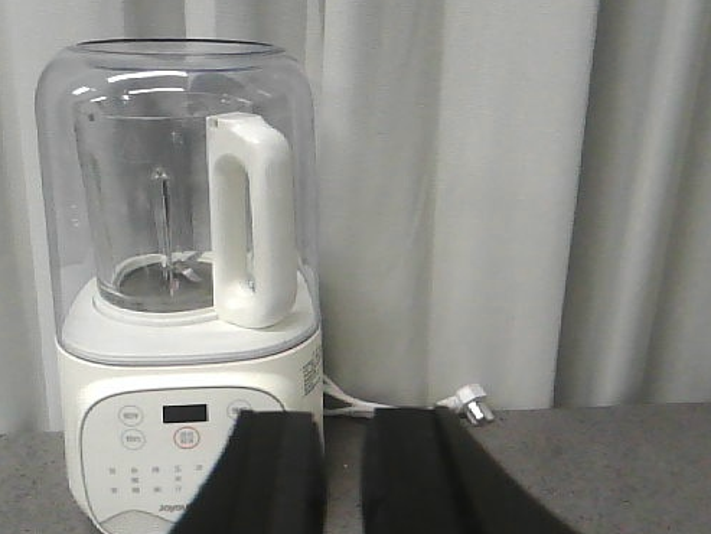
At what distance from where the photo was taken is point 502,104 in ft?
2.162

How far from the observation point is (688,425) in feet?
2.393

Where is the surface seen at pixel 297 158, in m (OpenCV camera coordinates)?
(-0.041, -0.078, 0.512)

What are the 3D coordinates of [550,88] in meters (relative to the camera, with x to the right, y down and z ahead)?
(0.175, -0.160, 0.647)

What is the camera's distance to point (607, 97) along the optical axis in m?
0.671

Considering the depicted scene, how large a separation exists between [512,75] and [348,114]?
0.507 ft

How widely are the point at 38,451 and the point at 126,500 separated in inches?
8.04

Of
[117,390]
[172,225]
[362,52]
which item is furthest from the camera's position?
[362,52]

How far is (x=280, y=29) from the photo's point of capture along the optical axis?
24.77 inches

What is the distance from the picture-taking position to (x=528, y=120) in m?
0.659

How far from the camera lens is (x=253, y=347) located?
503 millimetres

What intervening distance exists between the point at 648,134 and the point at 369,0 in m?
0.289

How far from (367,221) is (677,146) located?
0.301 m

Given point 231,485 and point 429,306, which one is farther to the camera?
point 429,306

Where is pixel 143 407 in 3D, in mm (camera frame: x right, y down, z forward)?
(-144, 96, 485)

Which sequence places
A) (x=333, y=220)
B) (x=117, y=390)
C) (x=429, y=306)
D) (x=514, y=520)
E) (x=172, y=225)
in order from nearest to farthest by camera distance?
1. (x=514, y=520)
2. (x=117, y=390)
3. (x=172, y=225)
4. (x=333, y=220)
5. (x=429, y=306)

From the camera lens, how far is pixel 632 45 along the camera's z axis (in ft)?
2.148

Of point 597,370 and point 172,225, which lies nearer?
point 172,225

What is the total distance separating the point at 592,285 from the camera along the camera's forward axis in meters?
0.730

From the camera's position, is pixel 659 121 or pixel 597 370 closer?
pixel 659 121

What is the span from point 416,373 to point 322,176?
0.229 metres

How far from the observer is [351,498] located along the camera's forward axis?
60.5 centimetres

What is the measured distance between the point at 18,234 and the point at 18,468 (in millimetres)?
210
